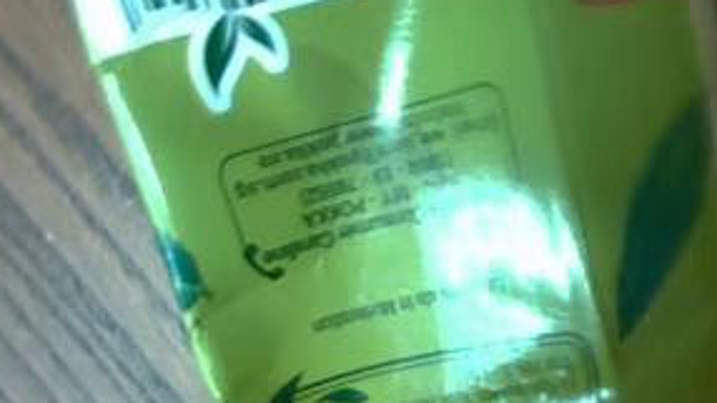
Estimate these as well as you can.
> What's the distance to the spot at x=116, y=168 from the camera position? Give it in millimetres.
It's 147 millimetres away.
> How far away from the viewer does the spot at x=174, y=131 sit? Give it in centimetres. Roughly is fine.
Maybe 7 centimetres.
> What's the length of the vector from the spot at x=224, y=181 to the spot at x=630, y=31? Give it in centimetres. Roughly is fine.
I get 4 centimetres.
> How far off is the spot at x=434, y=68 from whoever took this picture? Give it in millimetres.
Its depth is about 67 millimetres.
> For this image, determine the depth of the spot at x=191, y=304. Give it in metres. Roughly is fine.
Somewhere near 0.07 metres.
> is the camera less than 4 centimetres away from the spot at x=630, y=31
No.
